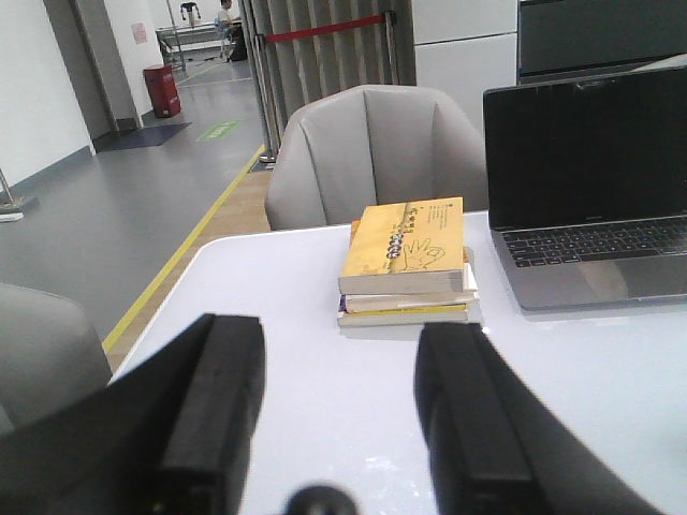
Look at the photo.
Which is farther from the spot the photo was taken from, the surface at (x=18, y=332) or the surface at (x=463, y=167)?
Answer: the surface at (x=463, y=167)
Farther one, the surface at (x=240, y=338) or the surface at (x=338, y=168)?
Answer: the surface at (x=338, y=168)
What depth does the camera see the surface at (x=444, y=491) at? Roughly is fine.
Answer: 8 centimeters
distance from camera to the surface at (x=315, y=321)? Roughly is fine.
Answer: 66 centimeters
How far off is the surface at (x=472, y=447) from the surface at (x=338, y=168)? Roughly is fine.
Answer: 109 centimeters
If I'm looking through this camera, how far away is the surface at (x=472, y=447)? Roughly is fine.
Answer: 8 centimeters
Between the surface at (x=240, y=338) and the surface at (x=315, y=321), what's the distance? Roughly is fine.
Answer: 56 centimeters
